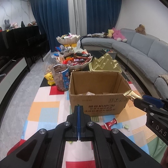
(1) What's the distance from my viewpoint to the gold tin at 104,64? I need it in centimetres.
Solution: 44.4
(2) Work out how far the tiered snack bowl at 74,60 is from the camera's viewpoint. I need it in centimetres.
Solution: 54.1
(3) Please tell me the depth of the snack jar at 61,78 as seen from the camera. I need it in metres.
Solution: 0.413
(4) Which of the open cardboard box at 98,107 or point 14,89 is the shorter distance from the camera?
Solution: open cardboard box at 98,107
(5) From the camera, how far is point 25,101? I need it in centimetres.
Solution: 88.9
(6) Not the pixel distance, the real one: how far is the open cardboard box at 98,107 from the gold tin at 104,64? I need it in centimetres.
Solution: 26.0
